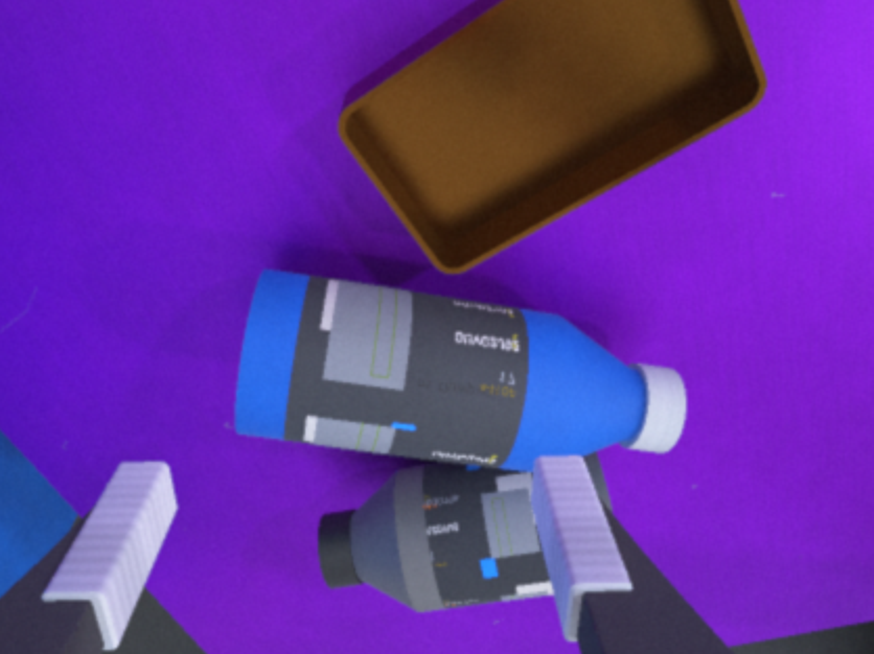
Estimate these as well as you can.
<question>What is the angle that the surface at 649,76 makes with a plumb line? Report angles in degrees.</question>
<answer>90°</answer>
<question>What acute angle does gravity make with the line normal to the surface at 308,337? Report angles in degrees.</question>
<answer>52°</answer>
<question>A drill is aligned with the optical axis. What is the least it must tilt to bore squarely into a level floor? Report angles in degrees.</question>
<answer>35°</answer>
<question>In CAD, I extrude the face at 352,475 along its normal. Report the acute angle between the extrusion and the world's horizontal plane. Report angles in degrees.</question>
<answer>90°</answer>
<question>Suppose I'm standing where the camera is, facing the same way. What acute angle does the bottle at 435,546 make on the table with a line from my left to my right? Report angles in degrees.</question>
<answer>11°</answer>
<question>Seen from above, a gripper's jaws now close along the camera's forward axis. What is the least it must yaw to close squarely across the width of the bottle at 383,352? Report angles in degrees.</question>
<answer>12°</answer>
